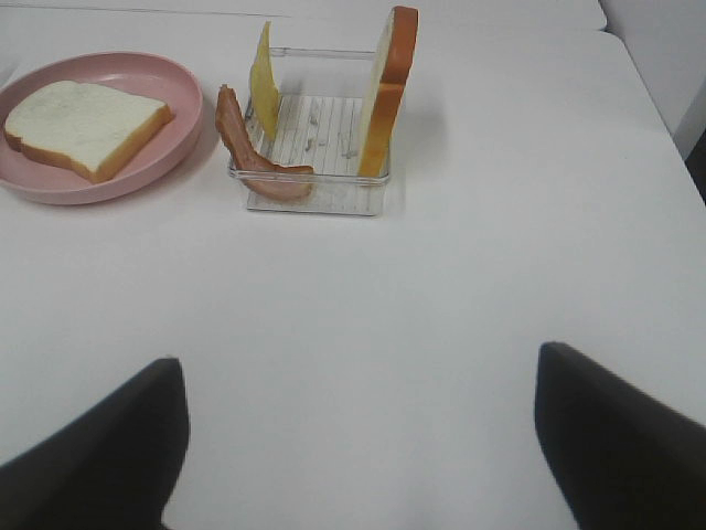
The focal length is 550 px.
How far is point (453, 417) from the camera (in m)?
0.36
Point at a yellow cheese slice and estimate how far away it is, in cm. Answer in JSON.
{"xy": [263, 91], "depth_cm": 52.3}
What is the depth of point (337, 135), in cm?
55.2
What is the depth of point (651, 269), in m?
0.45
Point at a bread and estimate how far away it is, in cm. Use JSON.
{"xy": [84, 127], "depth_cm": 51.1}
